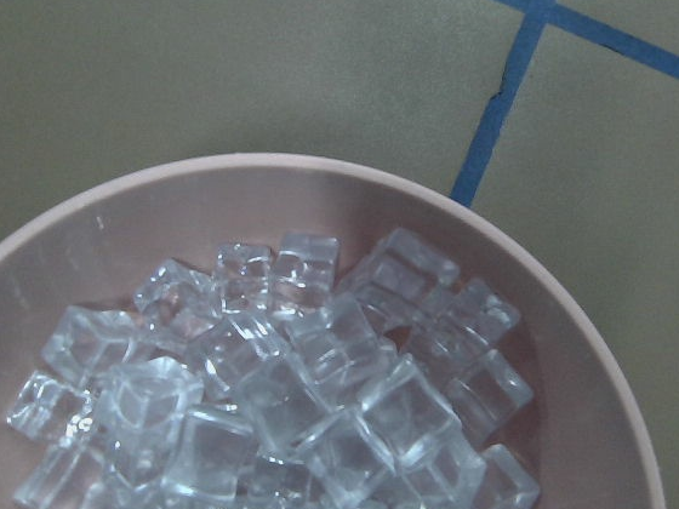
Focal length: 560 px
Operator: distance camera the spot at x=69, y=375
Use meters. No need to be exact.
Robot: I'd estimate 0.18 meters.
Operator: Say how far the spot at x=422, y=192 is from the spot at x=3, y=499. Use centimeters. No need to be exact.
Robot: Somewhere around 16 centimeters.
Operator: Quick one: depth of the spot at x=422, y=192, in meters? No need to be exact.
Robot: 0.14 meters, roughly.
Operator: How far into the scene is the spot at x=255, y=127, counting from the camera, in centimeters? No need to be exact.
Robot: It's roughly 24 centimeters from the lens.
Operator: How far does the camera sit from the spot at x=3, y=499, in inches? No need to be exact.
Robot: Close to 7 inches.
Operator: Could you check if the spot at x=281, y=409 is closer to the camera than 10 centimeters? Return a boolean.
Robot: false
